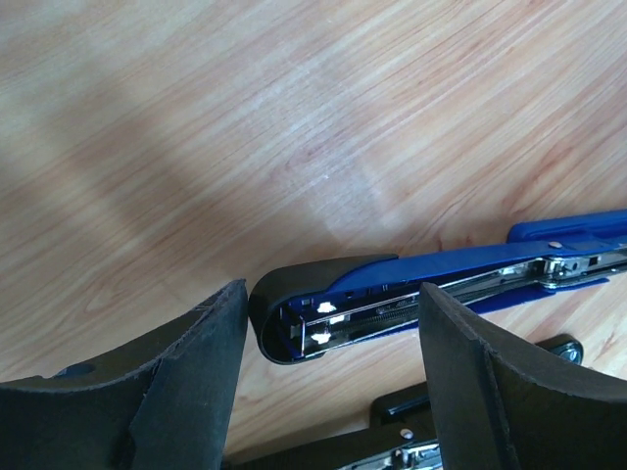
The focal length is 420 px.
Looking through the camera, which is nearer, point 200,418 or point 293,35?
point 200,418

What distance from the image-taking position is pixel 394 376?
0.694 ft

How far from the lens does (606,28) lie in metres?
0.192

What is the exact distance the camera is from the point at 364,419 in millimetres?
213

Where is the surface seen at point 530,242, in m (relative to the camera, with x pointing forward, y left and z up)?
(0.194, -0.102, -0.003)

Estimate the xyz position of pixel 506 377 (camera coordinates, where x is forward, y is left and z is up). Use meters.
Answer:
(0.071, -0.034, -0.025)

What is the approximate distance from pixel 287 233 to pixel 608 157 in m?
0.185

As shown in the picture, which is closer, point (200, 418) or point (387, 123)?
point (200, 418)

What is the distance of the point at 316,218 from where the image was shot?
0.167 metres

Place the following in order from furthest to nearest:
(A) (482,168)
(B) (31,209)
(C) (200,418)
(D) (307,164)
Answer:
(A) (482,168), (D) (307,164), (B) (31,209), (C) (200,418)

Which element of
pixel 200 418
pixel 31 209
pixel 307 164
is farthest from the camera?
pixel 307 164

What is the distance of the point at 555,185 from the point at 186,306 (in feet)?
0.617

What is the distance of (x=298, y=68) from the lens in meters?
0.145

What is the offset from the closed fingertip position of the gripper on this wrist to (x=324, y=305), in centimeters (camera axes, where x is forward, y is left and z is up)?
(-0.6, 0.3, -0.5)

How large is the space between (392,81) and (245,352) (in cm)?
12.2

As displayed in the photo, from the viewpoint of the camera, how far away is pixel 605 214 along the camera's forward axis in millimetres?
222

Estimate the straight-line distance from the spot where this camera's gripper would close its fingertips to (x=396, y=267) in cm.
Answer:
2.7

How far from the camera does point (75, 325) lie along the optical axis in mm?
145

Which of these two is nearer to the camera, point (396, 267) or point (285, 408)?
point (396, 267)

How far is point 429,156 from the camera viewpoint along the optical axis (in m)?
0.177

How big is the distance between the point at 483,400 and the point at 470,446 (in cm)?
1.5

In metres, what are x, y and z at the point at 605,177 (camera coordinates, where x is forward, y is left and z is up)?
(0.226, -0.163, 0.032)

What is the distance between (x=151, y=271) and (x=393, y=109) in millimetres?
108

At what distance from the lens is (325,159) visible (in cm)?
16.0

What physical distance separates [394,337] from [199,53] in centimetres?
14.7

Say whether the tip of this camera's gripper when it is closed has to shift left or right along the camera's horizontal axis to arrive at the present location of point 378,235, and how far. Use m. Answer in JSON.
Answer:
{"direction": "right", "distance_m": 0.021}

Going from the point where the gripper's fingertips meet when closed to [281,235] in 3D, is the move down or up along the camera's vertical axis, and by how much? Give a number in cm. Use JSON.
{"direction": "up", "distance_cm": 1.9}
